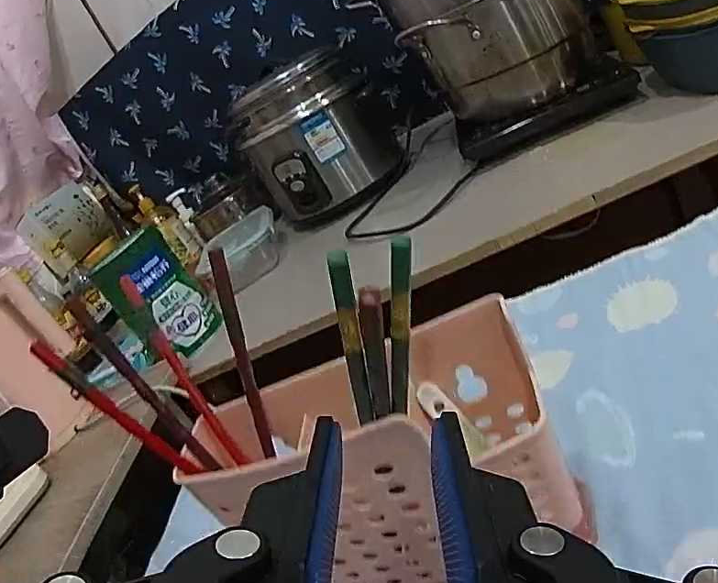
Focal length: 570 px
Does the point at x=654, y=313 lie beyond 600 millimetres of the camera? No
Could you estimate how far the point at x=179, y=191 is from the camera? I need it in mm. Approx. 1220 millimetres
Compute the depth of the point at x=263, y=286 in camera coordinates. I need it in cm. Approx. 87.9 centimetres
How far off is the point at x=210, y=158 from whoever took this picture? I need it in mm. Approx. 1252 millimetres
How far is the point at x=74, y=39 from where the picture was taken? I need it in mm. Approx. 1202 millimetres
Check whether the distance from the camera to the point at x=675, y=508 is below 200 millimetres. No
